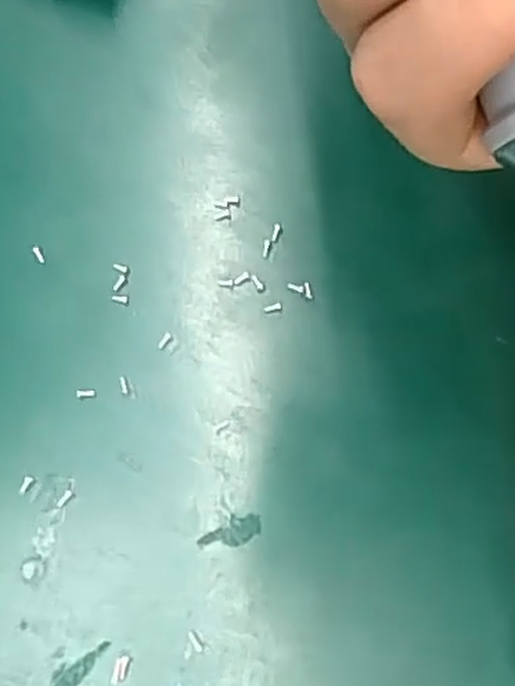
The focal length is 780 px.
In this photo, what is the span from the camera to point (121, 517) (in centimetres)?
19.2

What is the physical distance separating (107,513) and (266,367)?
0.051 m

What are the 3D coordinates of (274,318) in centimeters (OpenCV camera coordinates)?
(0.4, -0.7, 20.2)

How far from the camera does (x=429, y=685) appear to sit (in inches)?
7.11

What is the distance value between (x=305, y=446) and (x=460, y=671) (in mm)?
57

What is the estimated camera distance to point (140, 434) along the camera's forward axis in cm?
19.7

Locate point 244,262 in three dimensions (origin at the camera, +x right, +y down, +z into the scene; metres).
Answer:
(-0.003, -0.022, 0.206)

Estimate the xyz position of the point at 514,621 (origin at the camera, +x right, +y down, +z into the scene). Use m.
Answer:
(0.056, 0.060, 0.182)

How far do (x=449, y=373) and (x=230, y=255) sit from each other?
6.4cm

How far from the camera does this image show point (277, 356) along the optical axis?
0.658 feet

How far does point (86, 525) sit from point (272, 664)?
52 mm

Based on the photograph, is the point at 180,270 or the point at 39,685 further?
the point at 180,270

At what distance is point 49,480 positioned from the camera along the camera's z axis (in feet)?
0.637

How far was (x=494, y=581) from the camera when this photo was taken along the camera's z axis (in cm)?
18.5

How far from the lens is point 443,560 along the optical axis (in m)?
0.187

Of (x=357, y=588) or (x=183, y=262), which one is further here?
(x=183, y=262)

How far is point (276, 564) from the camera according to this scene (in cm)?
18.8

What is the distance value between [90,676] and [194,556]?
0.107ft

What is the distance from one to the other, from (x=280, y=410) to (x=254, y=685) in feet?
0.194

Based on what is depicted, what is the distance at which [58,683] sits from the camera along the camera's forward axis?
18.3 cm
